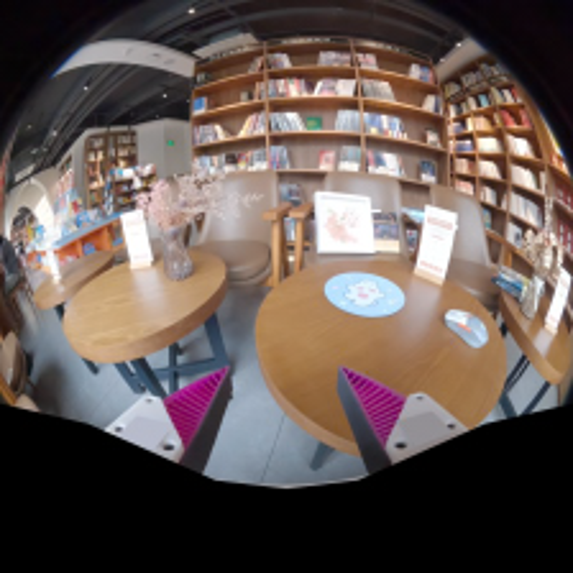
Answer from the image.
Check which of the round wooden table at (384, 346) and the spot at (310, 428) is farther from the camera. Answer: the round wooden table at (384, 346)
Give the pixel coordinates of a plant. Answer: (177, 236)
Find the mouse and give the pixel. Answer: (466, 326)
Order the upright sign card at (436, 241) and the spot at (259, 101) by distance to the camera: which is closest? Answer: the upright sign card at (436, 241)
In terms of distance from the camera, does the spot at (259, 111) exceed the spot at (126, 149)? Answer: no
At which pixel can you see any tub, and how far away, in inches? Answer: I can't find the tub in this picture.
